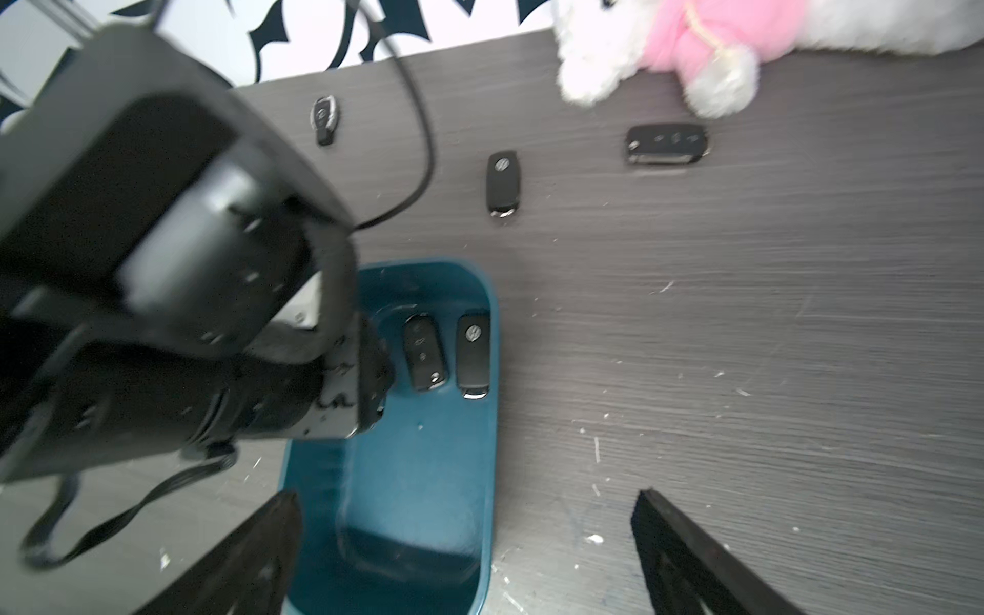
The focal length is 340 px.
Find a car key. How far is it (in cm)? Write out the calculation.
Position in the image: (657, 144)
Edge pixels: (667, 123), (667, 164)
Size in pixels = 164 − 123 = 41 px
Actual size ≈ 3.6 cm
Distance = focal length × actual size / size in pixels = 340 × 3.6 / 41 = 29.9 cm
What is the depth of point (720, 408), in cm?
25.1
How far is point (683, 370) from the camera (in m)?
0.27
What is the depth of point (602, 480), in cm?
25.9
